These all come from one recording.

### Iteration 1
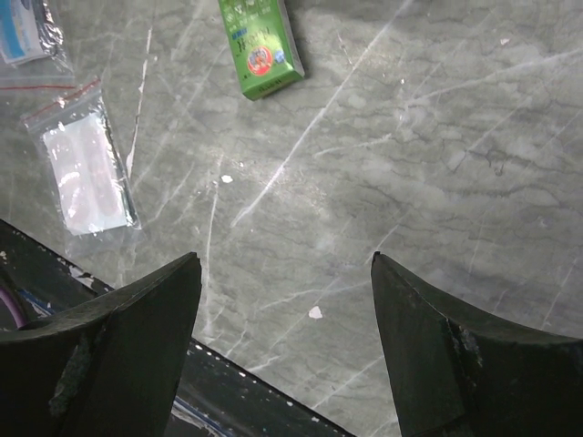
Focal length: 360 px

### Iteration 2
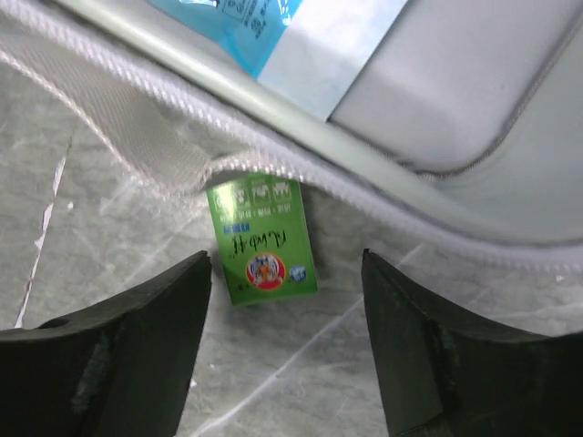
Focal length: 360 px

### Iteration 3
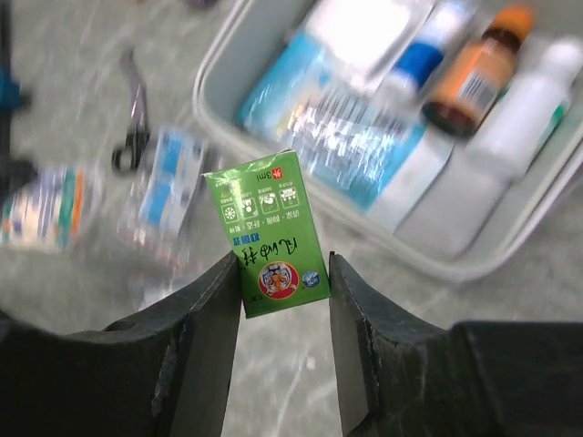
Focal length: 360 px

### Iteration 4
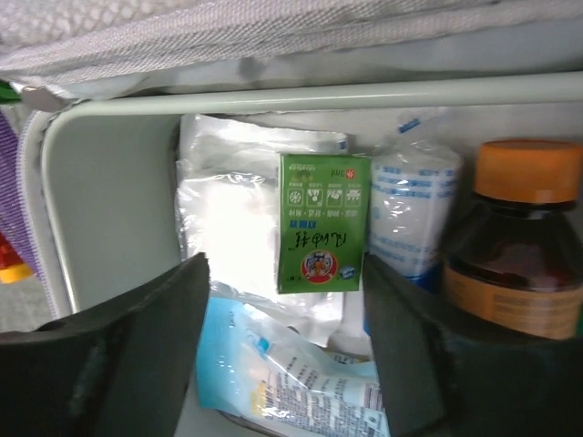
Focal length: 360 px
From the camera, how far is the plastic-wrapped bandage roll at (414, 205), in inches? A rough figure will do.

About 5 inches.

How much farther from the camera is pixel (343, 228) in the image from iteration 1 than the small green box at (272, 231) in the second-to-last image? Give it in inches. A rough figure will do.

3 inches.

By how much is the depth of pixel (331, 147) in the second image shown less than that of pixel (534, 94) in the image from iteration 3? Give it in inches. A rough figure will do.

7 inches.

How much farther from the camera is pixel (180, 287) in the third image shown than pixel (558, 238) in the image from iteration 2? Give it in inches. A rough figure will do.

8 inches.

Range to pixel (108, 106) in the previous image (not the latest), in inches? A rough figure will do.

About 15 inches.

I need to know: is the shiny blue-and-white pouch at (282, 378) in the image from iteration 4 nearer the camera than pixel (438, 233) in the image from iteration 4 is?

Nope.

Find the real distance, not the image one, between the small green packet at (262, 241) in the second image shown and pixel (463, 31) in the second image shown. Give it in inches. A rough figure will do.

About 4 inches.

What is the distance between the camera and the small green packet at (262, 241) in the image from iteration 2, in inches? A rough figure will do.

About 5 inches.

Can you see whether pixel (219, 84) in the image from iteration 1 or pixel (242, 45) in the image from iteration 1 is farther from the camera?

Pixel (219, 84) in the image from iteration 1.

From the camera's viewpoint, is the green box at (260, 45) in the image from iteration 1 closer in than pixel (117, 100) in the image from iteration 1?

Yep.

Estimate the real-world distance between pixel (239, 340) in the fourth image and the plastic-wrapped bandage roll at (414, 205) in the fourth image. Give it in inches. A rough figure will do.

About 5 inches.

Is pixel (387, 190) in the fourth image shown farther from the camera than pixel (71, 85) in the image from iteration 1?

Nope.

